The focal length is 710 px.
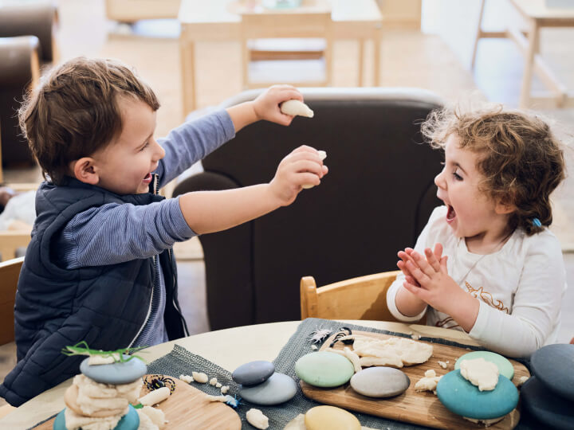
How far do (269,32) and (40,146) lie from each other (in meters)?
2.65

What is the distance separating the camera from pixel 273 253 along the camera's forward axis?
2.17m

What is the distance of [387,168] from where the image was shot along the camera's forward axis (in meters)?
2.06

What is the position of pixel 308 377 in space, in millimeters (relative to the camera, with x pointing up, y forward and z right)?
(-254, 1104, 34)

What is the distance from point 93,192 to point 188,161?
0.33 metres

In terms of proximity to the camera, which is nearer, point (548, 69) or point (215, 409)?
point (215, 409)

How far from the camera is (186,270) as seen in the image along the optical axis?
2967 millimetres

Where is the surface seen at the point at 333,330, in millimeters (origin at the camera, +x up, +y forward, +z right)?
(-207, 1264, 83)

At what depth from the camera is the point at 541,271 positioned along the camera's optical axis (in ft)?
4.32

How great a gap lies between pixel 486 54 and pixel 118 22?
2.92m

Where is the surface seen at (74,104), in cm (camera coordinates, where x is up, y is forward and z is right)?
(18, 113, -34)

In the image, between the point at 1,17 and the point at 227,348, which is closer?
the point at 227,348

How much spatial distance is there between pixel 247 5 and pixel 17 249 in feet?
6.40

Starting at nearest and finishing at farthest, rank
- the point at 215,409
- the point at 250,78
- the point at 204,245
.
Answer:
the point at 215,409 < the point at 204,245 < the point at 250,78

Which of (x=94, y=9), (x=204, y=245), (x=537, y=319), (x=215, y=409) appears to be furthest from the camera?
(x=94, y=9)

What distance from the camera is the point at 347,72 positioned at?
4.93m

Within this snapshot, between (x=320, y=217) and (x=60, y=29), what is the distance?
4227 mm

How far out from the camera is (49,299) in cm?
119

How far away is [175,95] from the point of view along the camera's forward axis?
4.54m

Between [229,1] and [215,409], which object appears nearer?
[215,409]

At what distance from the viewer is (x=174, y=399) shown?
107 centimetres

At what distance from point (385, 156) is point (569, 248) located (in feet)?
4.53

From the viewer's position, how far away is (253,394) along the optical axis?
109cm
